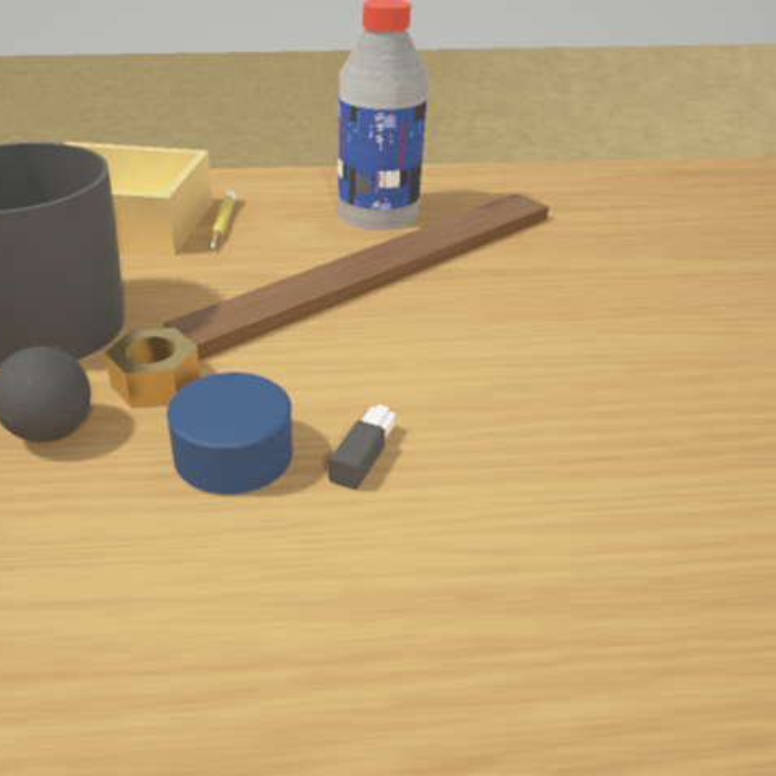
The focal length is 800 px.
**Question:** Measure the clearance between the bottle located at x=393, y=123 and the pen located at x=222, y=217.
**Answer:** around 3.0 inches

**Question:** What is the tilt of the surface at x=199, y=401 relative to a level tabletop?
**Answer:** around 0°

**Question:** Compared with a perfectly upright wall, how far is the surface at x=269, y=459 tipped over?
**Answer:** around 0°

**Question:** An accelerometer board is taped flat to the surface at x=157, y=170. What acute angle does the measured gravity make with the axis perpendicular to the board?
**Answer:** around 90°

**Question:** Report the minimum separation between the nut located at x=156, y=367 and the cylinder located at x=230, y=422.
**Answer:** around 0.9 inches

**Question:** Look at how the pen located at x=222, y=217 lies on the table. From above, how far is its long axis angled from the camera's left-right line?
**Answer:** around 89°

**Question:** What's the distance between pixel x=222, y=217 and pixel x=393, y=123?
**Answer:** around 5.2 inches

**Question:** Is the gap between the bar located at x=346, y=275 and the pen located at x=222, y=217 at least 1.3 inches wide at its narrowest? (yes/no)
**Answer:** yes

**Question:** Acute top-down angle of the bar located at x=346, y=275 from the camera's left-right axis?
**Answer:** around 43°

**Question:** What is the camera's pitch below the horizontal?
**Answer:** around 36°

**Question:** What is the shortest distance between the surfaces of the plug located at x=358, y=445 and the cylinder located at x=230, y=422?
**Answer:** around 0.7 inches

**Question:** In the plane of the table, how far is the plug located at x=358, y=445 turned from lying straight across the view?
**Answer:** around 68°

